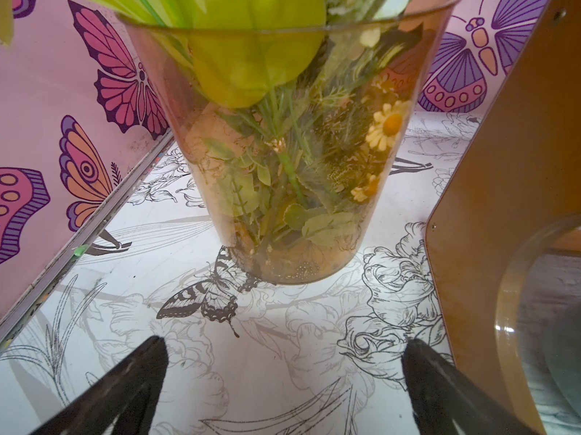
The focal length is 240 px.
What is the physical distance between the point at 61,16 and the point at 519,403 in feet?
1.58

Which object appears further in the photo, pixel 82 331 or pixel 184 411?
pixel 82 331

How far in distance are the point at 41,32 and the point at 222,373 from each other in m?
0.36

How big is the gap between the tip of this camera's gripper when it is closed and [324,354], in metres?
0.08

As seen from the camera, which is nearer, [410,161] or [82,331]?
[82,331]

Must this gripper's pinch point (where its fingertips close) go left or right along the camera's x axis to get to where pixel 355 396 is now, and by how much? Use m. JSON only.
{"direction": "right", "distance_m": 0.041}

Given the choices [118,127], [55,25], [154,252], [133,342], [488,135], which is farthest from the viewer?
[118,127]

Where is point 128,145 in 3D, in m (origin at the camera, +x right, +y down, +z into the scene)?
(-0.248, -0.103, 0.368)

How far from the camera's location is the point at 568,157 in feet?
0.31

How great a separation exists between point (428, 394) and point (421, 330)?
0.09m

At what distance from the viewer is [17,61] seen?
22.8 centimetres

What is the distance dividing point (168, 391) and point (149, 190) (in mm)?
200

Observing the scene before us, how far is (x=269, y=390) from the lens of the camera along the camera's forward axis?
0.15m

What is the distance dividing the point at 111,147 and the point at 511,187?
16.91 inches

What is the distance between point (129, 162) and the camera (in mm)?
372

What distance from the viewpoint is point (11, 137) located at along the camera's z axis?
228mm

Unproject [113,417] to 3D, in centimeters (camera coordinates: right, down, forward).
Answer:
(-4.7, 5.0, 6.4)

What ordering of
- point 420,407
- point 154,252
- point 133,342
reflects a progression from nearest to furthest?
point 420,407 < point 133,342 < point 154,252

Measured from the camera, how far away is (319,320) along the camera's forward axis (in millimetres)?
181

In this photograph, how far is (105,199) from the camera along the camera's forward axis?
333mm

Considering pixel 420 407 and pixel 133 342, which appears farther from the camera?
pixel 133 342

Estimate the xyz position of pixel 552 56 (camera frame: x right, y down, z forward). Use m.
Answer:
(0.112, -0.065, 0.105)

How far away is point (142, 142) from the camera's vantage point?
39.4cm

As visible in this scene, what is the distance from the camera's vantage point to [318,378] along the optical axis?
0.518ft

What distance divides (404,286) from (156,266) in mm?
209

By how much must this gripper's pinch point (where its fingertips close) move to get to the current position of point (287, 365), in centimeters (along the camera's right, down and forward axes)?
(-0.1, 4.3, 6.7)

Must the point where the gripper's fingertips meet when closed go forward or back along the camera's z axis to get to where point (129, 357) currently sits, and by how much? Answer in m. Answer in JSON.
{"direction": "back", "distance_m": 0.018}
